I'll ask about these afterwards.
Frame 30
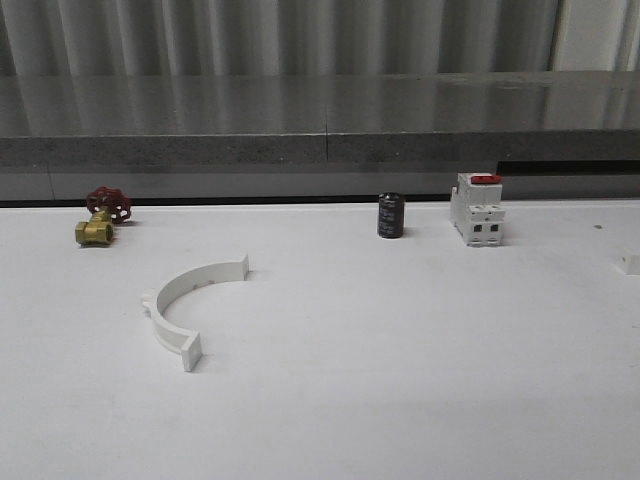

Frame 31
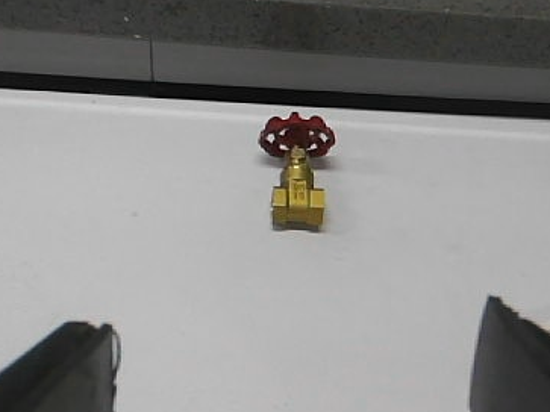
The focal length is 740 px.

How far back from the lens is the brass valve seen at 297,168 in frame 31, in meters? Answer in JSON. {"value_m": 0.490}
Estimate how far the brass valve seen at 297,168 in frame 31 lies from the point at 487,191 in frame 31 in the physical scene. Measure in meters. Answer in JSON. {"value_m": 0.141}
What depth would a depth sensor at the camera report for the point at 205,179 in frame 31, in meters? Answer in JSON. {"value_m": 0.515}
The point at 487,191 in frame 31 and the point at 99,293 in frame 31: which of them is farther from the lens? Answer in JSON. {"value": "point at 487,191 in frame 31"}
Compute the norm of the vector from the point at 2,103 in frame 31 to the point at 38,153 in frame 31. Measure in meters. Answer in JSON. {"value_m": 0.060}
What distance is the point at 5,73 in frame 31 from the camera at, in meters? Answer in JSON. {"value_m": 0.563}
